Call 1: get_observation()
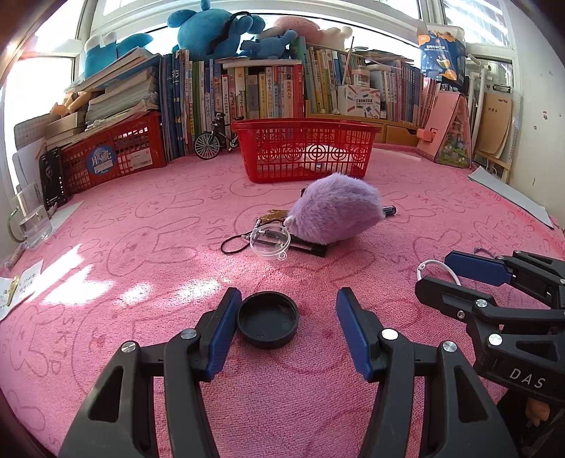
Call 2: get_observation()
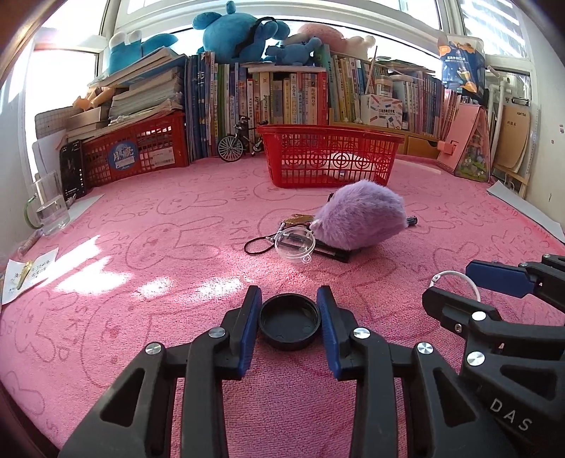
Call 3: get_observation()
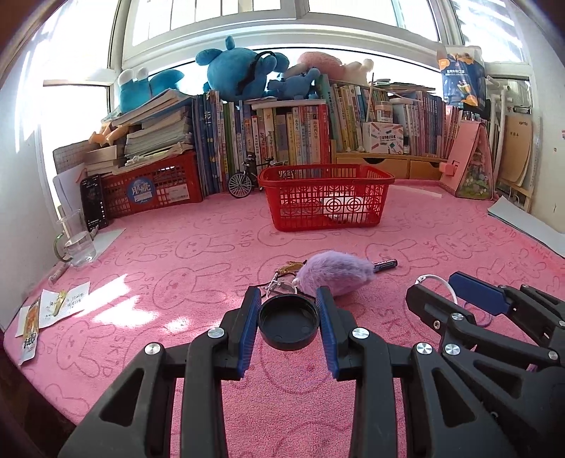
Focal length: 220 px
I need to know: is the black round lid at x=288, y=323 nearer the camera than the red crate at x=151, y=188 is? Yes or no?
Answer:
yes
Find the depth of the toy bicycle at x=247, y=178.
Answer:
536 mm
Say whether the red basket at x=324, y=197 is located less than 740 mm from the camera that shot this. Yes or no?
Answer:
yes
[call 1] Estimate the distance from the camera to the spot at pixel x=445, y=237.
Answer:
185 mm
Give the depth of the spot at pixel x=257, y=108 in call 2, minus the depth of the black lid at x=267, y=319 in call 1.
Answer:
363 mm
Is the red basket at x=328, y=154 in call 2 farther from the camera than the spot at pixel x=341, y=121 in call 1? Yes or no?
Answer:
no
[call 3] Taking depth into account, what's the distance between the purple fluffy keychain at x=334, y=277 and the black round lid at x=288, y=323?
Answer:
61 mm
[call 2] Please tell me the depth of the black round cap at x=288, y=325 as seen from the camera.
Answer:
111 mm
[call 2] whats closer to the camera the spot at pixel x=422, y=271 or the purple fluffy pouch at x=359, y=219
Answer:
the purple fluffy pouch at x=359, y=219
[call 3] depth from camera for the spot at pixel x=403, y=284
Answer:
213 mm
